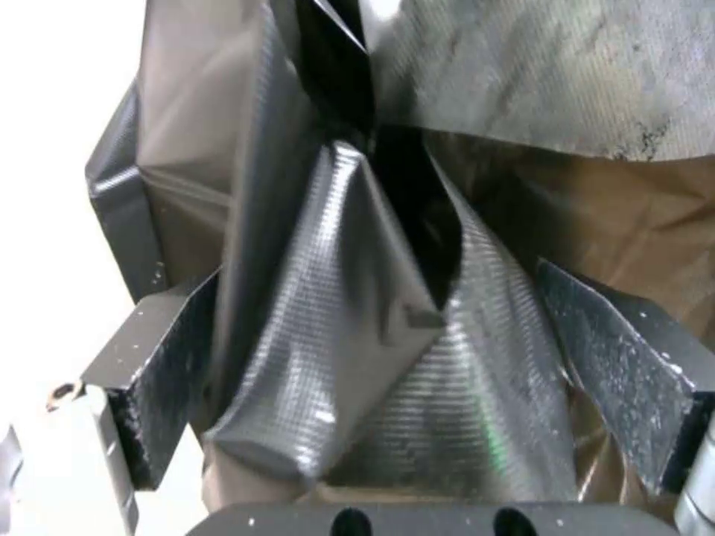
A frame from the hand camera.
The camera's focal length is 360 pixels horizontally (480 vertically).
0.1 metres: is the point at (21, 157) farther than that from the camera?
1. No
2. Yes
2
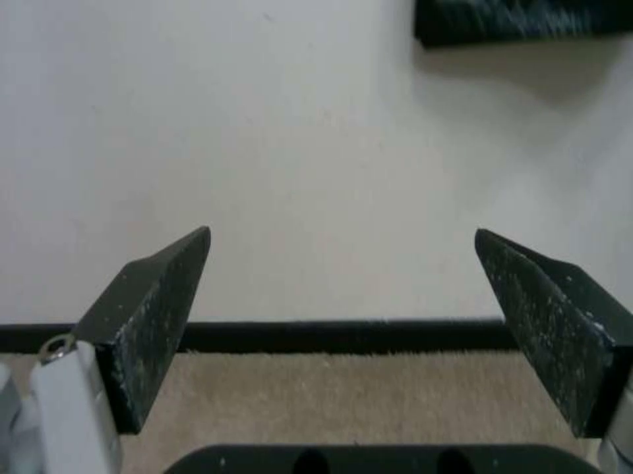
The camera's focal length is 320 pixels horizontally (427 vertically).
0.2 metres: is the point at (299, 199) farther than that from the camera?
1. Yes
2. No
1
